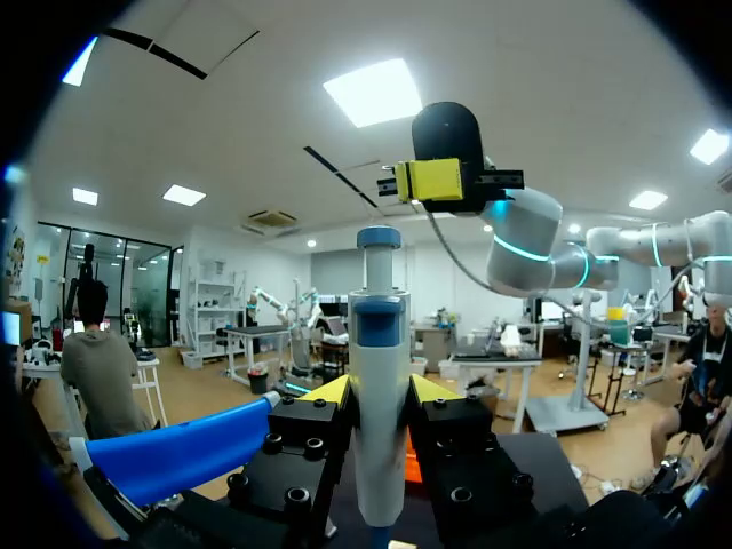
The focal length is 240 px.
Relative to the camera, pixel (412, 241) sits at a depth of 5.3 m.
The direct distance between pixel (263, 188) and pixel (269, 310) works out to 3.2 m.
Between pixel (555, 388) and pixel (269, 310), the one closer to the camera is pixel (555, 388).
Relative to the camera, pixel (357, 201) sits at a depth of 3.4 m.
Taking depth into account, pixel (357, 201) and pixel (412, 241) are 2.2 m apart.
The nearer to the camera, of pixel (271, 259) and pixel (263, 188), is pixel (263, 188).
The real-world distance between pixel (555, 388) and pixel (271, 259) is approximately 6.1 m.
